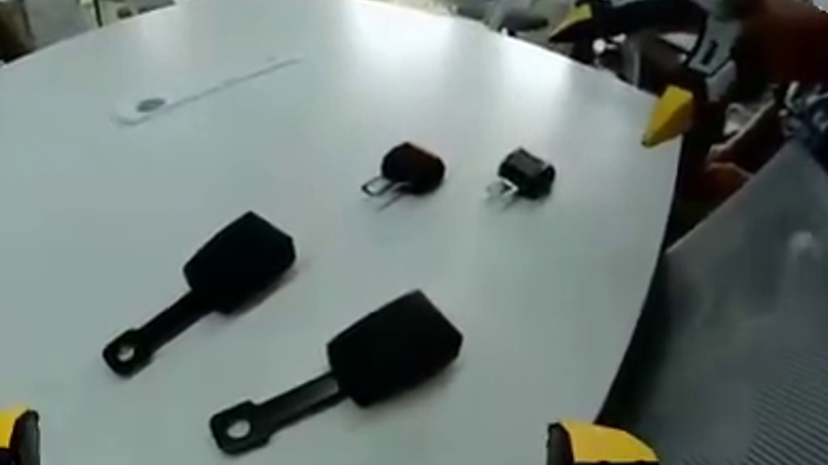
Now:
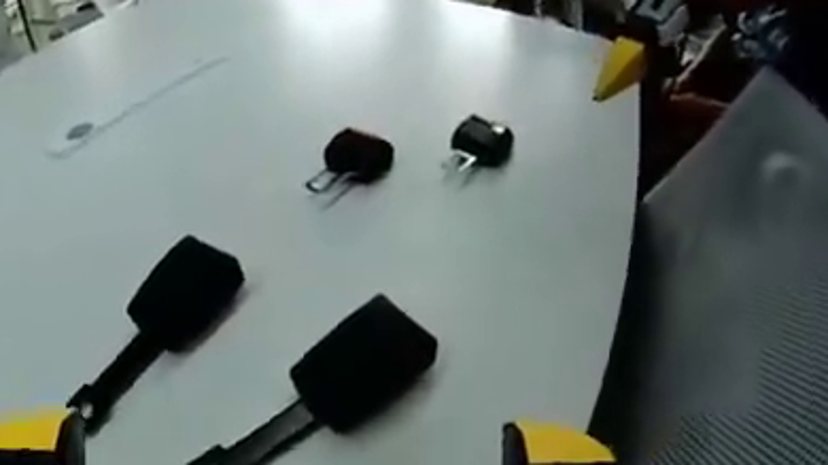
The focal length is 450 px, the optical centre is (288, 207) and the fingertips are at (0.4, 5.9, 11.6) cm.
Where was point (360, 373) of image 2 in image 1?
[389, 355]
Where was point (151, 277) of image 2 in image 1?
[210, 243]
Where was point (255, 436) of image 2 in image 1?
[285, 397]
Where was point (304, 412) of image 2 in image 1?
[332, 383]
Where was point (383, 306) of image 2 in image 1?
[419, 300]
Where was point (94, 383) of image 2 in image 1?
[139, 329]
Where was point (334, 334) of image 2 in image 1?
[371, 318]
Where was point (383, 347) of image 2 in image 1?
[413, 336]
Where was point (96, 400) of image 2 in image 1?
[138, 345]
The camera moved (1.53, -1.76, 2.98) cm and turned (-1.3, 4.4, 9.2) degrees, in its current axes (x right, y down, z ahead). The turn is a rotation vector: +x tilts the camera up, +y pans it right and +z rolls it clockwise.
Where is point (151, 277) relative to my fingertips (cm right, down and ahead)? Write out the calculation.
In image 1: (210, 243)
Lens distortion: too large to triangulate
Estimated depth ≈ 28.8 cm
Right of the camera ≈ -9.1 cm
Down from the camera ≈ 4.6 cm
From the fingertips = (right, down, depth) - fingertips = (-9.1, 4.6, 28.8) - (0.4, 5.9, 11.6) = (-9.5, -1.3, 17.2) cm
Between the fingers? no
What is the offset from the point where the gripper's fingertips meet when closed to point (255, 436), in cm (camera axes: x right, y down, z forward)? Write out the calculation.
In image 1: (285, 397)
Lens distortion: too large to triangulate
Estimated depth ≈ 22.2 cm
Right of the camera ≈ -1.8 cm
Down from the camera ≈ 12.5 cm
From the fingertips = (right, down, depth) - fingertips = (-1.8, 12.5, 22.2) - (0.4, 5.9, 11.6) = (-2.2, 6.6, 10.6) cm
Between the fingers? no
